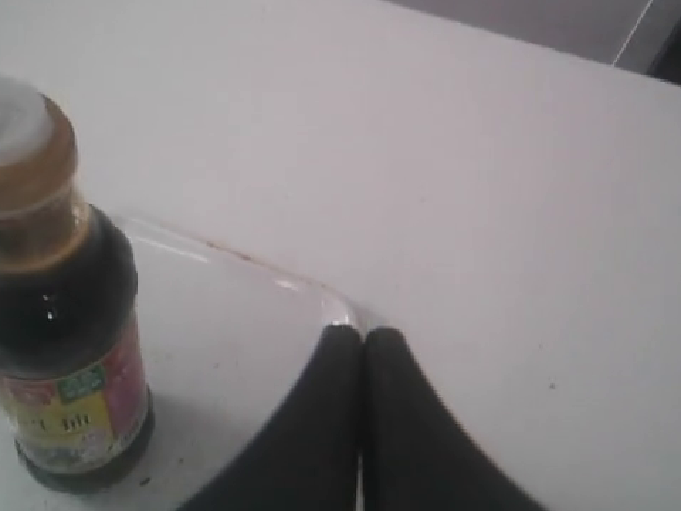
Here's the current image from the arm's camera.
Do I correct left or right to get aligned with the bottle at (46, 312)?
left
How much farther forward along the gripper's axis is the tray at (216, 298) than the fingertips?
29 cm
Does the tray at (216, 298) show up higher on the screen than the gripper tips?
yes
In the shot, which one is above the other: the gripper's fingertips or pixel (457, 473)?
the gripper's fingertips
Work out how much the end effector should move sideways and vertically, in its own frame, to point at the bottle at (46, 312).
left 11 cm and down 5 cm
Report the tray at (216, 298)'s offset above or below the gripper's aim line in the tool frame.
down 14 cm
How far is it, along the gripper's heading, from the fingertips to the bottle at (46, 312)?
11 cm
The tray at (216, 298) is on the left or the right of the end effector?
left
